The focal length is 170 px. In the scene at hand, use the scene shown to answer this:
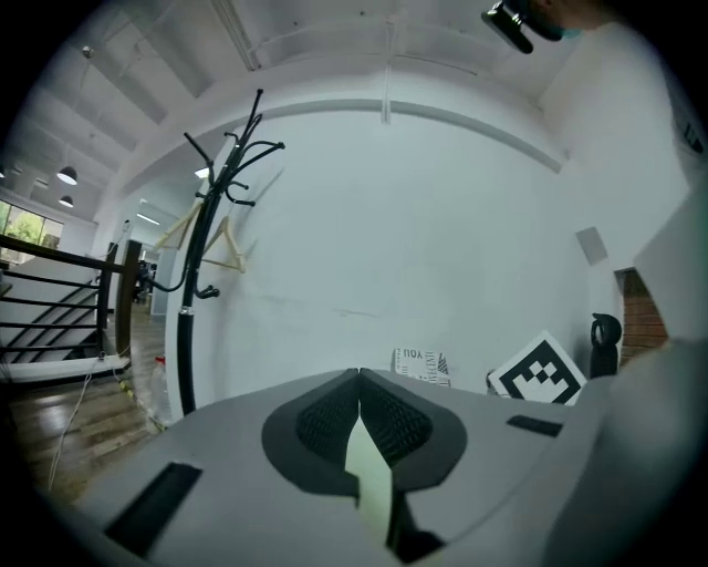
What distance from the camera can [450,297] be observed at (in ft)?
1.780

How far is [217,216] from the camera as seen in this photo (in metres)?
0.650

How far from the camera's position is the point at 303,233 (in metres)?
0.604

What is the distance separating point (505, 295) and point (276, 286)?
0.879 m

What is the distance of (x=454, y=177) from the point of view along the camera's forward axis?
0.605m

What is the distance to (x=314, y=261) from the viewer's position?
58.5 cm

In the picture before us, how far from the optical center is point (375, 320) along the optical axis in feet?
1.789

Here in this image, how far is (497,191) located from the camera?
0.589 m

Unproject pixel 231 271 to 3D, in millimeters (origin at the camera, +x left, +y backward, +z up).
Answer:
(521, -601, 54)

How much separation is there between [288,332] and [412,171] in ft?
2.675

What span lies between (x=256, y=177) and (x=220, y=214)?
0.817 feet

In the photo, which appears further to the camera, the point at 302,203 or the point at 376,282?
the point at 302,203

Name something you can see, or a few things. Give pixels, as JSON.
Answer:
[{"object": "folder", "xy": [371, 477]}]

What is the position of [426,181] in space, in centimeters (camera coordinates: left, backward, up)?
(-29.1, -60.8, 43.6)

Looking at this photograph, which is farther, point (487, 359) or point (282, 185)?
point (282, 185)

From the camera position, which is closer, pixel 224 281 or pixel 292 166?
pixel 224 281

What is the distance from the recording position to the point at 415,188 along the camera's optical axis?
60.5 centimetres

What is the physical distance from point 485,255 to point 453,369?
0.446 meters
